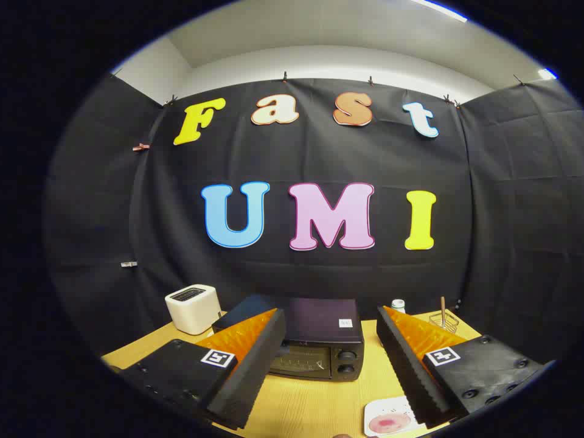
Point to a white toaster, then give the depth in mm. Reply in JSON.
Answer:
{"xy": [193, 308], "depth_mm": 552}

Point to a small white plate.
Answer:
(390, 417)

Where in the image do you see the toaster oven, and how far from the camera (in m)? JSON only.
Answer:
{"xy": [319, 340], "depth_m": 0.314}

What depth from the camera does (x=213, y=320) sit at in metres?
0.637

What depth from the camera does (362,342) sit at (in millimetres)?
293

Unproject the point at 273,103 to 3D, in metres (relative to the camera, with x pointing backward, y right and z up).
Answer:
(-0.926, -0.140, 0.723)

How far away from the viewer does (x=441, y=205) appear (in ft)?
2.570

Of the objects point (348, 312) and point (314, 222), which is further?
point (314, 222)

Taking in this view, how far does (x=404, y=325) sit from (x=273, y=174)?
2.804ft

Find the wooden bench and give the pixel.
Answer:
[316, 407]

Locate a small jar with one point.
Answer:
(398, 305)

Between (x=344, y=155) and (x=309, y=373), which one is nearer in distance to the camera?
(x=309, y=373)

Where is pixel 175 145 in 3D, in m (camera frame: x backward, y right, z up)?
(-0.952, -0.716, 0.492)

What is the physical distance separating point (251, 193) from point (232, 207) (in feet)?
0.369

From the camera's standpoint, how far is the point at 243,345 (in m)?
0.086

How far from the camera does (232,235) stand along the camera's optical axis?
2.860 feet

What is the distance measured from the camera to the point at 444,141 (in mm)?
811

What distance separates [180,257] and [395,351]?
1.041 metres

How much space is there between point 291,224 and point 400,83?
1317 millimetres

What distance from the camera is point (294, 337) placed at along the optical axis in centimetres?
33.3

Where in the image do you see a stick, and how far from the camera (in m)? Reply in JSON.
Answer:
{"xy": [443, 317], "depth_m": 0.420}

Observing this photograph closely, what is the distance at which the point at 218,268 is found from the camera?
0.870 meters

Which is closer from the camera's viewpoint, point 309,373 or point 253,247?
point 309,373
